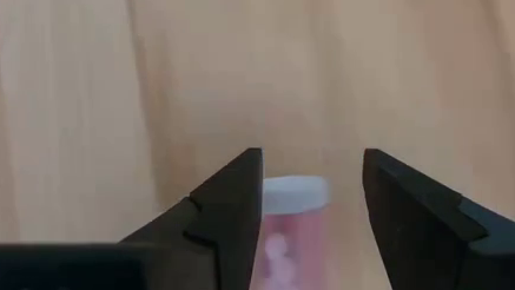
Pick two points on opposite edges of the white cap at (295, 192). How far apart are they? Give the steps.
True span ≈ 1.2 cm
Edges: (295, 176), (295, 212)
Apparent span = 212 − 176 = 36 px
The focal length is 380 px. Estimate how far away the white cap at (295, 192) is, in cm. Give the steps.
Distance from the camera = focal length × true span ÷ apparent span = 380 × 1.2 ÷ 36 = 12.7 cm
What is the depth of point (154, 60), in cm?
13.6
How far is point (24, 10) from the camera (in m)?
0.135
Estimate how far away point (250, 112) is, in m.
0.137
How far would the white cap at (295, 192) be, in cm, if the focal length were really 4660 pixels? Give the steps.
Distance from the camera = focal length × true span ÷ apparent span = 4660 × 1.2 ÷ 36 = 155.3 cm
